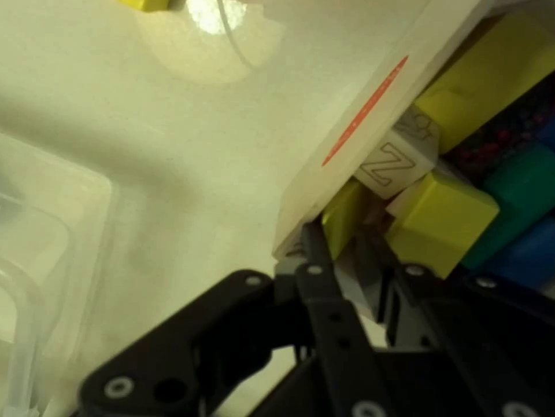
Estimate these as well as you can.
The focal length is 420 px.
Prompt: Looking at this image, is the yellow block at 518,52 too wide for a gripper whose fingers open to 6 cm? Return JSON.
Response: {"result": false}

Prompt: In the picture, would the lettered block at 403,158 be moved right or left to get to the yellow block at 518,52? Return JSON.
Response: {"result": "right"}

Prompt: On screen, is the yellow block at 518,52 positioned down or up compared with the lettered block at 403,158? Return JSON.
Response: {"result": "up"}

